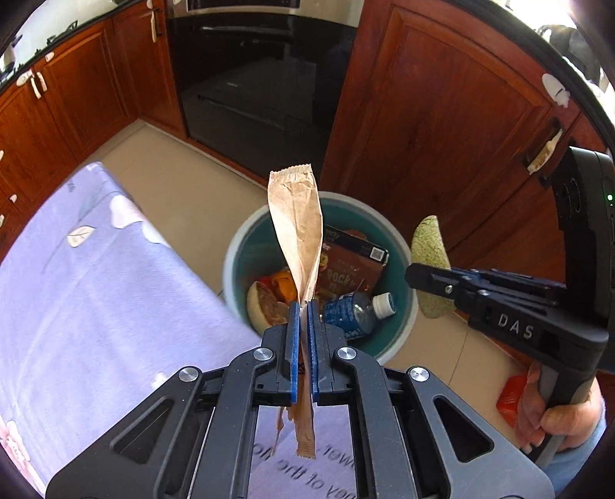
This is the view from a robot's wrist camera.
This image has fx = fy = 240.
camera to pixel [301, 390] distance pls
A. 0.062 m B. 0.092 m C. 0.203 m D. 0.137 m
B

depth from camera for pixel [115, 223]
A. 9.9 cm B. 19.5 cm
B

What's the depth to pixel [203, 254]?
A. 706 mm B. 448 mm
A

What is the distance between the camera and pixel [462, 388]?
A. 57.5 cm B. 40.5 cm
A

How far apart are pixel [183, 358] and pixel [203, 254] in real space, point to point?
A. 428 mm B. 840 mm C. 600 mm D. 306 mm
C

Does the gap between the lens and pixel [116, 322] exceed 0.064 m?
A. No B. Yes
B

